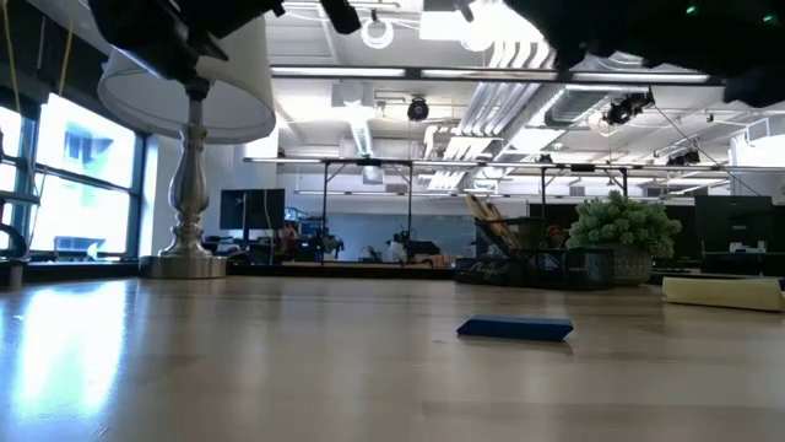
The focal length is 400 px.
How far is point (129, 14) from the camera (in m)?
0.324
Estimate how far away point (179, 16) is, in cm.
39.8
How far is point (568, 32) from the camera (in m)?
0.358
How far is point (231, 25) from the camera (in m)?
0.359
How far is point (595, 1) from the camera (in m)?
0.303
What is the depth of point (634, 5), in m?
0.268
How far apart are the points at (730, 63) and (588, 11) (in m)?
0.132
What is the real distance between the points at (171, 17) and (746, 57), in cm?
47.5
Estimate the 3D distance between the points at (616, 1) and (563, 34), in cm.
6.9
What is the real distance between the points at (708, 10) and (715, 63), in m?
0.045
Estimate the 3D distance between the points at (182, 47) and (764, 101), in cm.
52.7
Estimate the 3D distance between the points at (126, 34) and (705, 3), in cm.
46.1
